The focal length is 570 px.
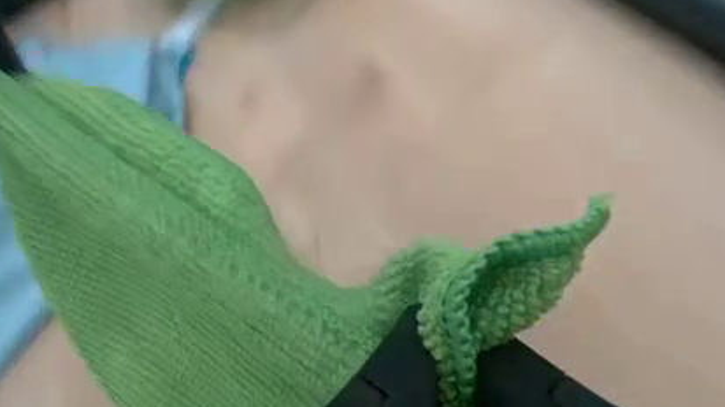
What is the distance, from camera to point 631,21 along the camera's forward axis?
28.3 cm

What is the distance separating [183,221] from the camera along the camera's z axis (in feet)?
0.44

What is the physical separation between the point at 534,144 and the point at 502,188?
28mm

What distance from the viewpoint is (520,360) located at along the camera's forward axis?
77mm

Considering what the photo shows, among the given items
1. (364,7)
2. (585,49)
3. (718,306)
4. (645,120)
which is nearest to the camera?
(718,306)

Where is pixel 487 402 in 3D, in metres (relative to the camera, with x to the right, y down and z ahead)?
(0.016, 0.026, 0.072)

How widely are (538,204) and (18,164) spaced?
194 mm

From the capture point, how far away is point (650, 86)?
10.22 inches

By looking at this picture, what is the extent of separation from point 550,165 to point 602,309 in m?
0.07

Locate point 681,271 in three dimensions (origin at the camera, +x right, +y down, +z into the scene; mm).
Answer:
(122, 26, 210)

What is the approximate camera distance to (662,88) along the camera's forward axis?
25.6cm

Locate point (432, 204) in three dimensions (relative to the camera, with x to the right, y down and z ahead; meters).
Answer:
(0.034, 0.001, 0.270)

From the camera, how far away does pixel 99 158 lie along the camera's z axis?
5.54 inches

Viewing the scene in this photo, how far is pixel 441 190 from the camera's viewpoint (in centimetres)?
27.2

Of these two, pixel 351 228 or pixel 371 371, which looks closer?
pixel 371 371

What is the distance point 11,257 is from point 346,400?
13.62 inches

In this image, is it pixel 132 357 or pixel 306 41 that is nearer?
pixel 132 357

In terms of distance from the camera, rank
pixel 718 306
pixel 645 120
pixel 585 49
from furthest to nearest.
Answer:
1. pixel 585 49
2. pixel 645 120
3. pixel 718 306

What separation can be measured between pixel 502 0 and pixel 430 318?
283 mm

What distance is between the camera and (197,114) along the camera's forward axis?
37.6 cm

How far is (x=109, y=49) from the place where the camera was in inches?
16.27

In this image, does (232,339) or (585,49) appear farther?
(585,49)

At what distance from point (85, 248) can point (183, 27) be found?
0.33m
